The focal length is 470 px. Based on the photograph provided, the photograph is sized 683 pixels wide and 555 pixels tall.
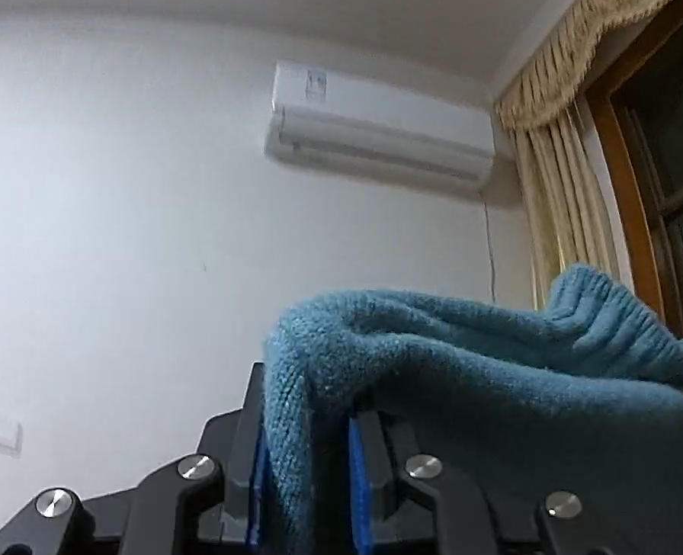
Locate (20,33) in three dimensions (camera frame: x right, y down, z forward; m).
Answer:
(-1.334, -1.019, 1.426)

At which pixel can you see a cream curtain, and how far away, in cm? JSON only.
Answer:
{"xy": [562, 192], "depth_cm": 152.7}

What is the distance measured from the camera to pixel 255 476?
0.077m

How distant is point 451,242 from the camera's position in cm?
165.1

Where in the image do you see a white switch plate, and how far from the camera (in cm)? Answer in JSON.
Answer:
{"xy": [8, 439], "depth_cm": 104.5}

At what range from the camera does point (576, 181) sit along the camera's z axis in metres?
1.480

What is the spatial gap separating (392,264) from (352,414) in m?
1.470

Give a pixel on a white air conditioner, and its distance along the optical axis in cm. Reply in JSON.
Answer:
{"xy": [377, 143], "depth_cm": 153.4}

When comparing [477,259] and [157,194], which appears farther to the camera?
[477,259]

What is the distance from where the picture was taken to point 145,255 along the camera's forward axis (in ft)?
4.379

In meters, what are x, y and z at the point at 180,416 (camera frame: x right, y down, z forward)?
(-0.447, 0.396, 1.224)

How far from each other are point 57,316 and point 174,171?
60.4 cm

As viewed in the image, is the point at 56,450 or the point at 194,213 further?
the point at 194,213

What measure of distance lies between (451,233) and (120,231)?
3.710 feet

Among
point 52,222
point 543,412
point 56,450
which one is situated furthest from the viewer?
point 52,222

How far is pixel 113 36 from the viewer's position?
154.0 cm

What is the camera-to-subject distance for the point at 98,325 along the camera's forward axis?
123.1cm

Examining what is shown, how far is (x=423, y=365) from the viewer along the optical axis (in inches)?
4.27

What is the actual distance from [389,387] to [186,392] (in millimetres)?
1264

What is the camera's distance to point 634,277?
1281 mm
